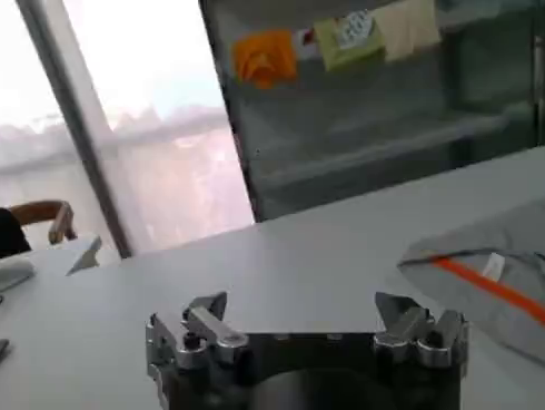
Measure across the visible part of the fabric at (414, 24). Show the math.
Physical span ≈ 17.9 cm
Edges: (382, 34), (436, 19)
Apparent span = √((436 − 382)² + (34 − 19)²) = 56 px
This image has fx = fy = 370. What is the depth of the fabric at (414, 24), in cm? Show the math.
Depth = focal length × physical span / apparent span = 370 × 17.9 / 56 = 118.3 cm
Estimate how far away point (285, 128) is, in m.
1.526
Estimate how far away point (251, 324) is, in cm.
39.6
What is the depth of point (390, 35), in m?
1.108
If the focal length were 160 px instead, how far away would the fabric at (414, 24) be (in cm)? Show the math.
Depth = focal length × physical span / apparent span = 160 × 17.9 / 56 = 51.1 cm
